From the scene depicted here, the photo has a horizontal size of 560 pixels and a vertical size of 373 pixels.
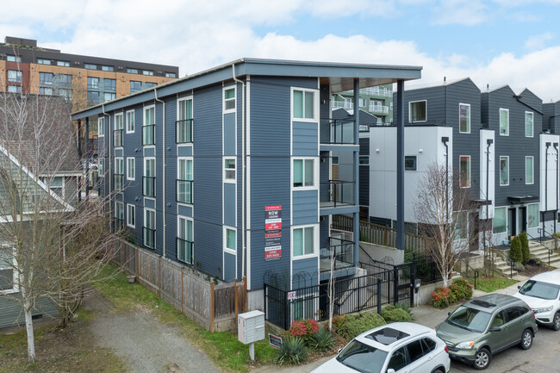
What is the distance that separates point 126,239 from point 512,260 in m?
21.5

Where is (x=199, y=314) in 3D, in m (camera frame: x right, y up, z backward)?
(-2.69, -4.29, -15.09)

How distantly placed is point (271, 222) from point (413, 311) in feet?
21.6

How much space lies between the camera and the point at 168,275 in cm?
1741

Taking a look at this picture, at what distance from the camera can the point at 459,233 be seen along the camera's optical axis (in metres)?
20.4

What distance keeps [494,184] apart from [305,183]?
1517cm

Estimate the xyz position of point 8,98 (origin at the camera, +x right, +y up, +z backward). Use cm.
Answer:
(-1413, 457, -2347)

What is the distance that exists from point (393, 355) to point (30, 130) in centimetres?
1673

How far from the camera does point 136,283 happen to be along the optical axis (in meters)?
20.2

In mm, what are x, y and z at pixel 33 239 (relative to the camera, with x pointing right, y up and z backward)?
(-6285, -1338, -11492)

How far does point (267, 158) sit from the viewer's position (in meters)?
16.3

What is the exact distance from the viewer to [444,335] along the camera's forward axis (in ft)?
43.3

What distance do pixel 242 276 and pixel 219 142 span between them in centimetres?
528

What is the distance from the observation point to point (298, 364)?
12516 millimetres

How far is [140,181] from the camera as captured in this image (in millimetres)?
24922

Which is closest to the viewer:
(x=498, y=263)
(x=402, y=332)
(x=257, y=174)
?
(x=402, y=332)

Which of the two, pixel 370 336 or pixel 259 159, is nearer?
pixel 370 336

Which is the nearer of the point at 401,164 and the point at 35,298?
the point at 35,298

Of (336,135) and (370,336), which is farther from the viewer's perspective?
(336,135)

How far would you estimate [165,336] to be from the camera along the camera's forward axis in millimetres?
14219

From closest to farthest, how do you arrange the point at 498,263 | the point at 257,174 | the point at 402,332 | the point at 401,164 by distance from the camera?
the point at 402,332, the point at 257,174, the point at 401,164, the point at 498,263

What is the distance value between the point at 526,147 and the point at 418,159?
412 inches

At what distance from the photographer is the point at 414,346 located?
10.8 metres
